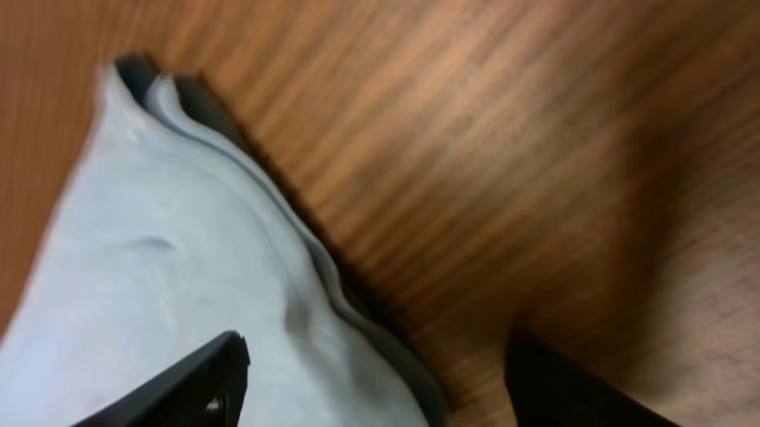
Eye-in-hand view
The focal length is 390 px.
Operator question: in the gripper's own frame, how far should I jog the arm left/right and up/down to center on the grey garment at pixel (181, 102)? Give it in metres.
0.054 left; 0.055 up
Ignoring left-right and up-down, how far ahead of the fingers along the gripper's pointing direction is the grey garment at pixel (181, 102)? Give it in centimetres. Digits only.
3.7
